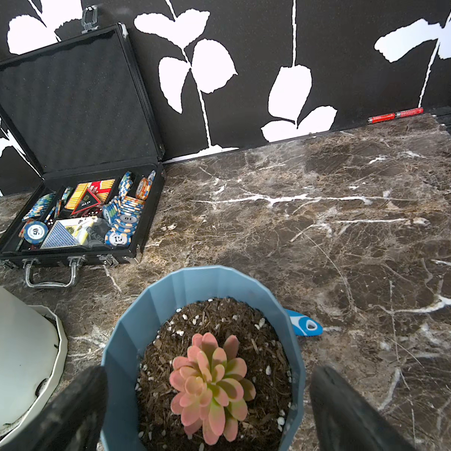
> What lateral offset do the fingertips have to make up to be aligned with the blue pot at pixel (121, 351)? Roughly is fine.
Left by 0.06 m.
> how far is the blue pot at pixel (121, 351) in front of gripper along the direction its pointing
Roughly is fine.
Roughly 0.07 m.
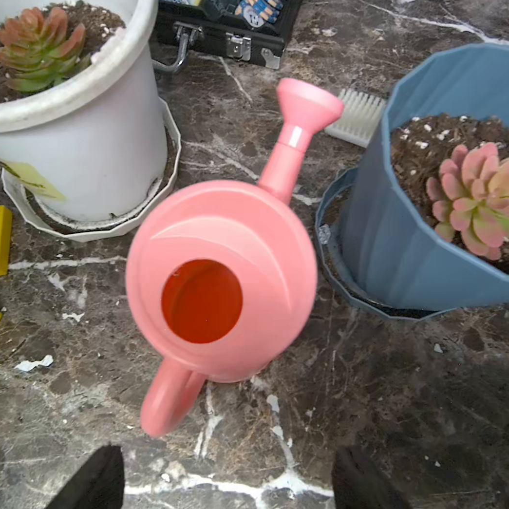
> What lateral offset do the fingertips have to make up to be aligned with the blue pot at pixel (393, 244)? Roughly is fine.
Right by 0.09 m.
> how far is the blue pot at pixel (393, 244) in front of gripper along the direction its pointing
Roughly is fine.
Roughly 0.11 m.
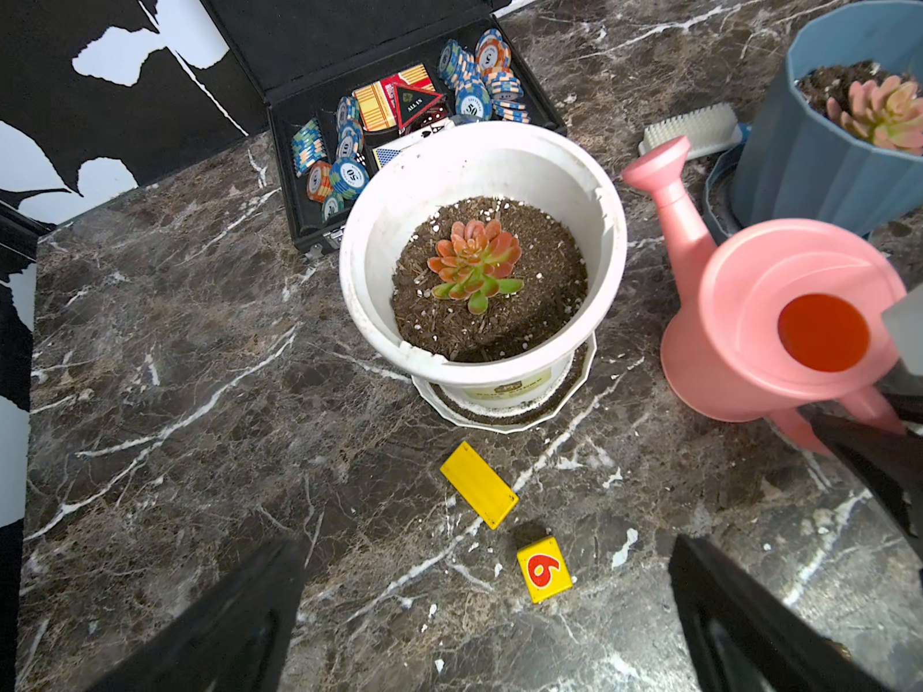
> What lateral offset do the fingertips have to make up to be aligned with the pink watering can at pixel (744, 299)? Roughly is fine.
Right by 0.14 m.
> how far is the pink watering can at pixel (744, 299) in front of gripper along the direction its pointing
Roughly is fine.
Roughly 0.14 m.
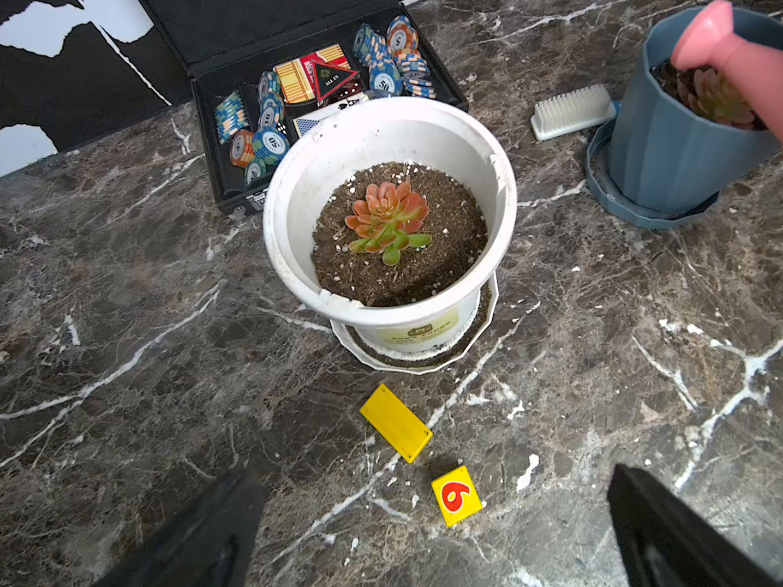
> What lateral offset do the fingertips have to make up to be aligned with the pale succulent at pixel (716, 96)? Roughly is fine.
Right by 0.23 m.
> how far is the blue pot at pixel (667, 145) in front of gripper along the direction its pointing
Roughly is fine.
Roughly 0.25 m.
